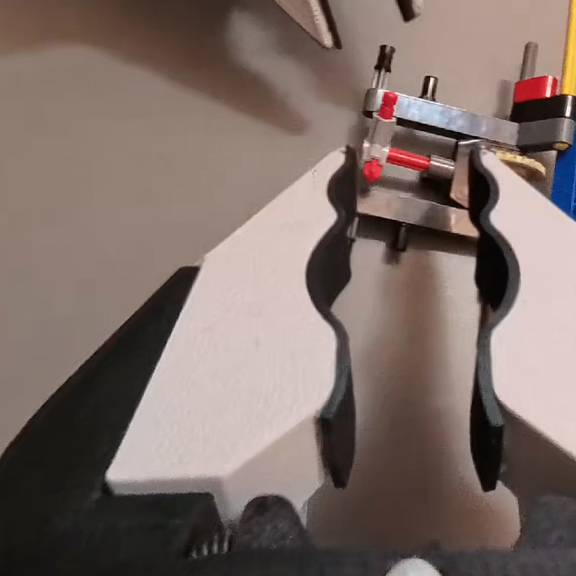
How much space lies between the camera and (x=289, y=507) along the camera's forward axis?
6.5cm

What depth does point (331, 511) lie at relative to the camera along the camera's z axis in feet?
0.529

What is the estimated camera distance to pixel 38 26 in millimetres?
204

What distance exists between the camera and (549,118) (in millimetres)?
155

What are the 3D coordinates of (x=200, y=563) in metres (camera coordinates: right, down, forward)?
(-0.007, 0.024, 0.059)

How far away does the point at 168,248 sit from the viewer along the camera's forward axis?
0.598 ft

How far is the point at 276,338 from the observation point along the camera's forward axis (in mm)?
84

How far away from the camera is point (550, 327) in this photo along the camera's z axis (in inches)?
3.03

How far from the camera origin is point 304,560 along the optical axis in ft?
0.188

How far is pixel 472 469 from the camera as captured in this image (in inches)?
6.28
